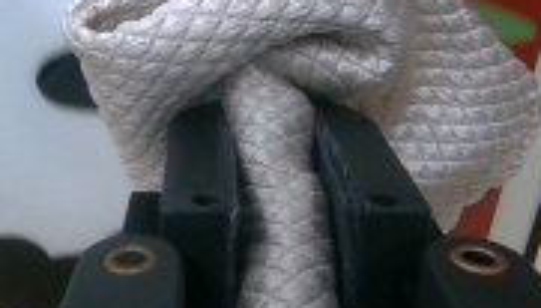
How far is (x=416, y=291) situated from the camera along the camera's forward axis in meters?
0.077

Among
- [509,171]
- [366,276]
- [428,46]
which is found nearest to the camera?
[366,276]

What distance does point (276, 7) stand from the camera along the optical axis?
88 mm

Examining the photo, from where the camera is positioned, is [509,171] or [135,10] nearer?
[135,10]

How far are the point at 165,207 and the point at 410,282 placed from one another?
3.0cm

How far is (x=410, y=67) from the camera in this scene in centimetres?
10.4

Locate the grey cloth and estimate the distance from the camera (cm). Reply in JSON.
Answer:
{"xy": [318, 43], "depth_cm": 9.6}

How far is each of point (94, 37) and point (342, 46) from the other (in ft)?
0.118

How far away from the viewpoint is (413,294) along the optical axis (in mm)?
78

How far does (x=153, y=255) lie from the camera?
0.235 ft

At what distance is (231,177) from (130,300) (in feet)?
0.079

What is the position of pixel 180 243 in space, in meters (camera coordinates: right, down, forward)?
(-0.011, 0.010, 0.076)

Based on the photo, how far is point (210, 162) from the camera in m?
0.085

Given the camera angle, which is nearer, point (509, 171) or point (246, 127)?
point (246, 127)

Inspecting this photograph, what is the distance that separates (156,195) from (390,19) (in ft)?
0.136

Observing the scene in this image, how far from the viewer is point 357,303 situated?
81 millimetres

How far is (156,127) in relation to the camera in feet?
0.320

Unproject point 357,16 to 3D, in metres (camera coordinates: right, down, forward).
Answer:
(0.012, -0.019, 0.091)
